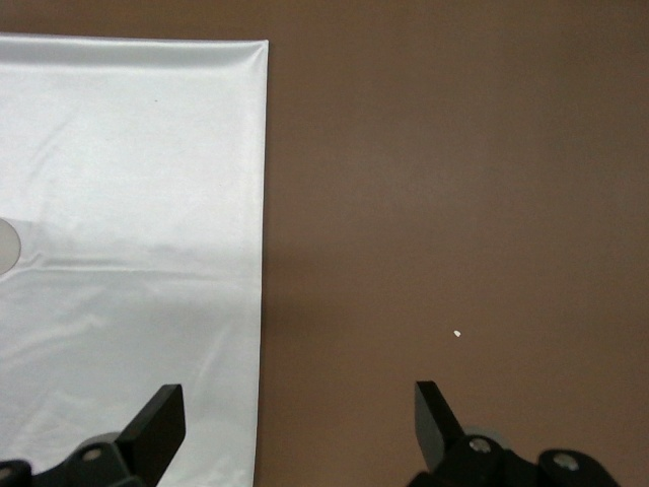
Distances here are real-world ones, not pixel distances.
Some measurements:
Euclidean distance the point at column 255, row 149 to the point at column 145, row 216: 7.4 inches
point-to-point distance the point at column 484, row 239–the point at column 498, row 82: 8.8 inches
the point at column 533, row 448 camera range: 23.2 inches
